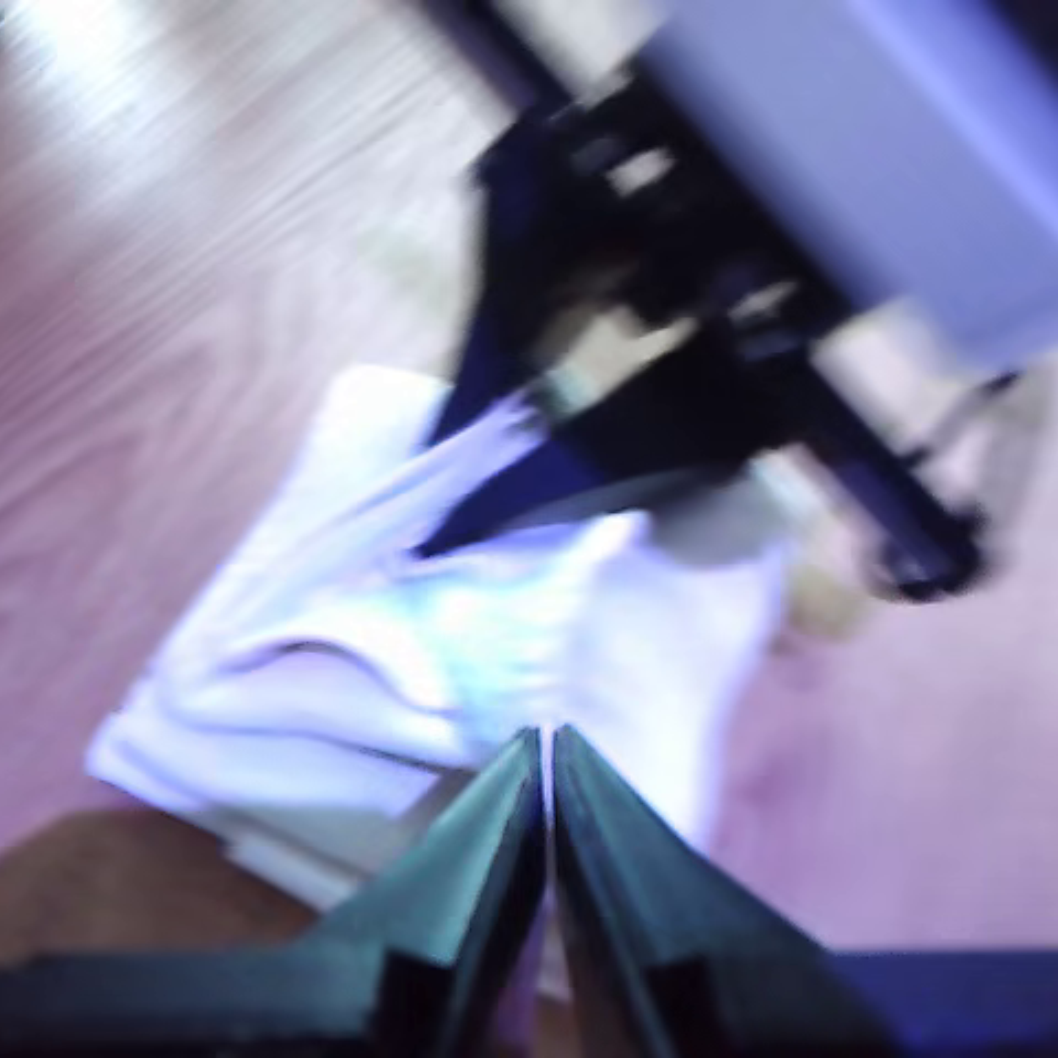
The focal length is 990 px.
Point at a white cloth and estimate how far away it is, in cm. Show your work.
Pixel: (309, 717)
Edge pixels: (212, 582), (716, 757)
Apparent span = sqrt((716 - 212)^2 + (757 - 582)^2) = 534 px
Physical span ≈ 12.0 cm
Distance from the camera = focal length * physical span / apparent span = 990 * 12.0 / 534 = 22.2 cm
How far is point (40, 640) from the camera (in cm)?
23.2
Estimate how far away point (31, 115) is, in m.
0.336
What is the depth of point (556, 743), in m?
0.125
